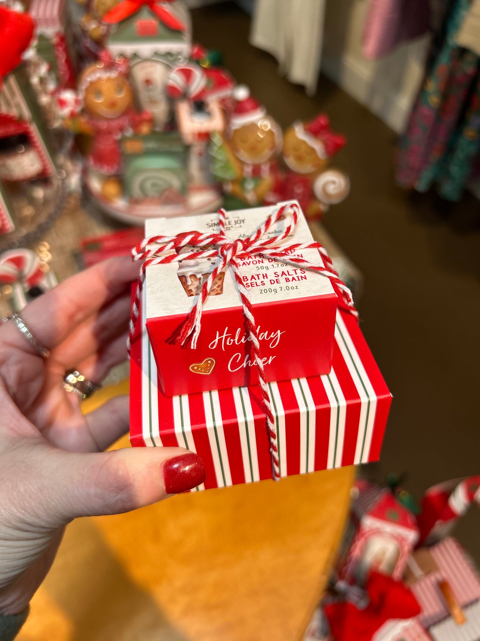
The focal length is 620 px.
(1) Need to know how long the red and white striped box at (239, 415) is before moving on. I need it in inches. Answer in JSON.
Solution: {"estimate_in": 3.8}
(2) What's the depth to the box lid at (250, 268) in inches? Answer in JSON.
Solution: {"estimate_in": 8.6}
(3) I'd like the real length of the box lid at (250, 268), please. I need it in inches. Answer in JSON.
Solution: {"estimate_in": 2.4}
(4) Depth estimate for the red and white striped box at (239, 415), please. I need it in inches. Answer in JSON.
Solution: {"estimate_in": 8.8}
